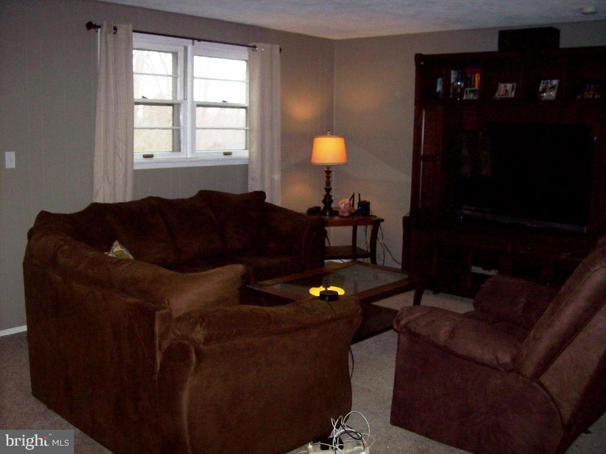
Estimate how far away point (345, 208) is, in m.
6.296
